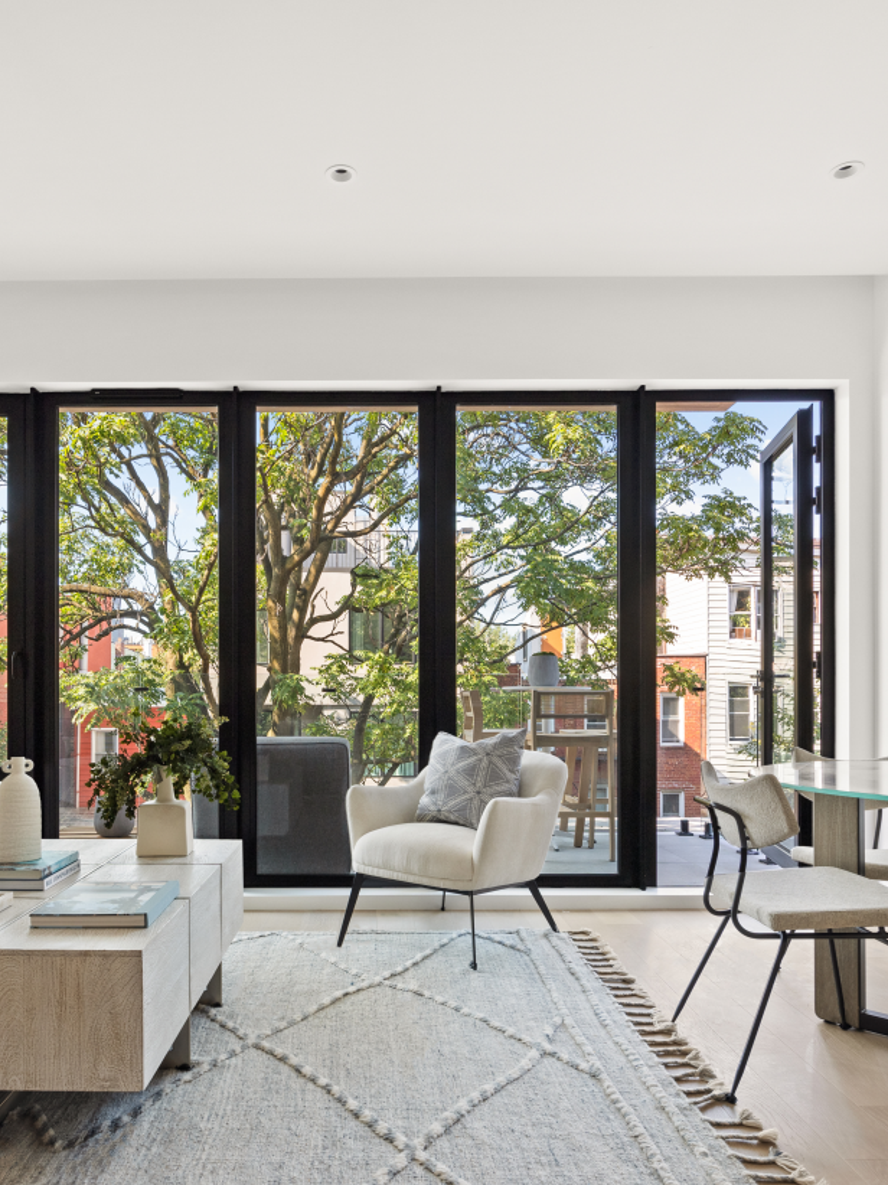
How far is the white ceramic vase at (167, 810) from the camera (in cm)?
283.6
